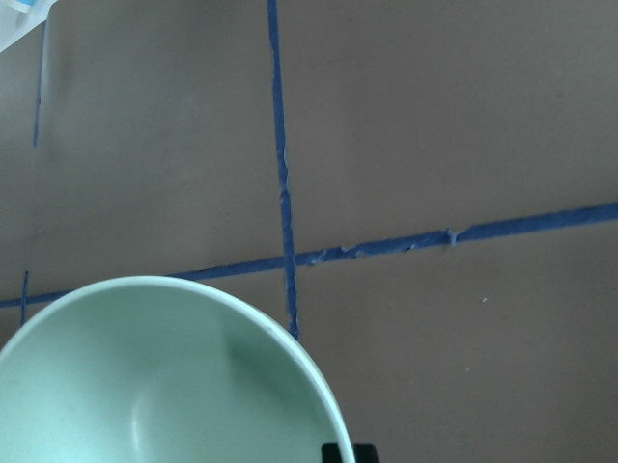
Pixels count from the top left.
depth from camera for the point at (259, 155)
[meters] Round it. 0.39
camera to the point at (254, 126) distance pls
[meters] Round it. 0.40
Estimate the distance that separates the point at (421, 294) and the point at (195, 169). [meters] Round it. 0.25
